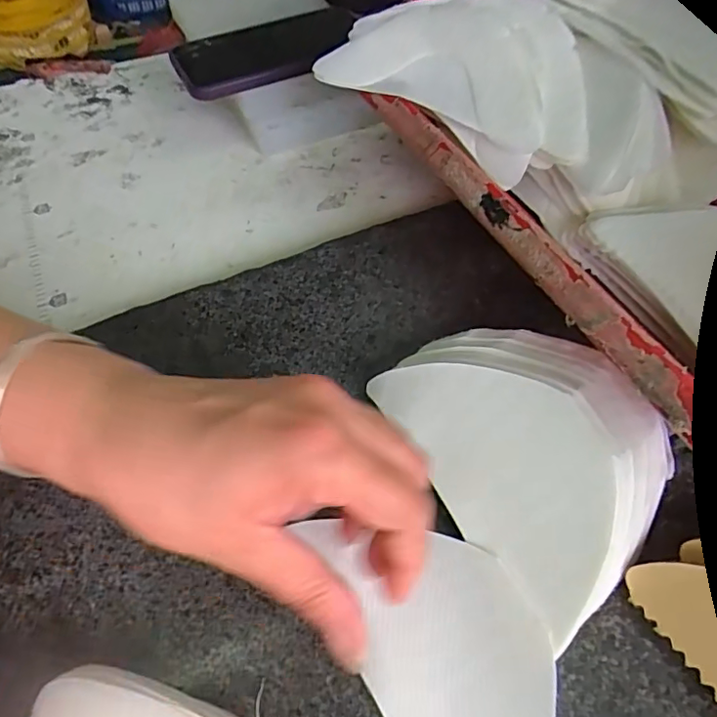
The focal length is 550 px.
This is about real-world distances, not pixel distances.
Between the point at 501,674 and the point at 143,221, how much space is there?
1.221 feet

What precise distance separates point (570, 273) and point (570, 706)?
18.8cm

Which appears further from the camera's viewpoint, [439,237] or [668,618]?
[439,237]

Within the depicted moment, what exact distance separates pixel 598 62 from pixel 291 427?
0.328 meters

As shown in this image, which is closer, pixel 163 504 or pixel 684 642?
pixel 163 504

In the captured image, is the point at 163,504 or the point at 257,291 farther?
the point at 257,291

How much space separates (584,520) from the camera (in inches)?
9.27

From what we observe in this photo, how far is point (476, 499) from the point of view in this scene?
0.829ft

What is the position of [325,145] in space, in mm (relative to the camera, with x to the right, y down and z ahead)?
(-28, -180, 461)

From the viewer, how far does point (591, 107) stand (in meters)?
0.342

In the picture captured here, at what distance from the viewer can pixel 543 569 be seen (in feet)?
0.759

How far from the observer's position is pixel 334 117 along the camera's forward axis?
46.5 centimetres

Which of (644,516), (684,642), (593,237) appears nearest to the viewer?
(684,642)

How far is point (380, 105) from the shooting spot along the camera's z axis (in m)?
0.363

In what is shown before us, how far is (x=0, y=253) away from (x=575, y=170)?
1.311ft

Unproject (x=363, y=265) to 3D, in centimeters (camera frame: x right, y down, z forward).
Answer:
(0.4, -6.1, 35.8)

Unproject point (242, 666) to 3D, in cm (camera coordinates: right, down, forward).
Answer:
(-4.9, 12.9, 22.9)

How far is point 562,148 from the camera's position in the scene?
33.7 cm

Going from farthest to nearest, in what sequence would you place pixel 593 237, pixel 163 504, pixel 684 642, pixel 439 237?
1. pixel 439 237
2. pixel 593 237
3. pixel 684 642
4. pixel 163 504

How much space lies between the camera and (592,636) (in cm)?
23.5

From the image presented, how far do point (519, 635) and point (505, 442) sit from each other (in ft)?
0.266

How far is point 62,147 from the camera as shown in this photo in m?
0.467

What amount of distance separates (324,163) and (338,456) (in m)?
0.335
